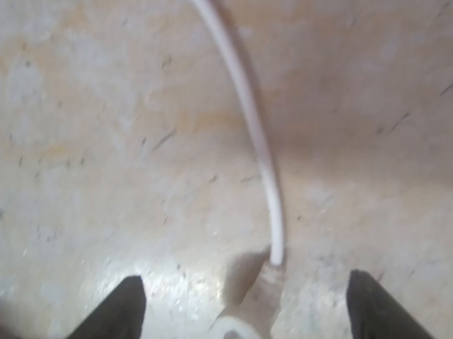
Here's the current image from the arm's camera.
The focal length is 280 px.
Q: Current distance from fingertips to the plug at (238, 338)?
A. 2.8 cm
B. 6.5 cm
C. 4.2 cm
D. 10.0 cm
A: B
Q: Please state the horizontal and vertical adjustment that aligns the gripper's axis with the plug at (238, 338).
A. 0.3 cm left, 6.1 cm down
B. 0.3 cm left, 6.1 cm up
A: A
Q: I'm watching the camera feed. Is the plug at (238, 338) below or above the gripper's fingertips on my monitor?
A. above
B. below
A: B
